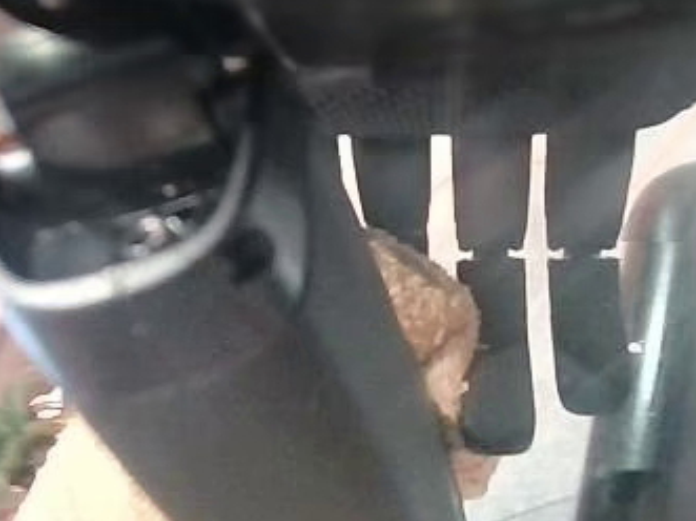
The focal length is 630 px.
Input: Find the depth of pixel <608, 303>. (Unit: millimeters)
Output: 111 millimeters
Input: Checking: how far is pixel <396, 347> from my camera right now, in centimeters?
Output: 7.1 centimeters
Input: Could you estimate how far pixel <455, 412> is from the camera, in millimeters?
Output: 103 millimeters
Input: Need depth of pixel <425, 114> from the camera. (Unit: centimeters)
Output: 7.1 centimeters
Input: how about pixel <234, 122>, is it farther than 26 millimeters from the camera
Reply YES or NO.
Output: YES
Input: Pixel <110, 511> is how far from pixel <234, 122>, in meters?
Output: 0.075 meters
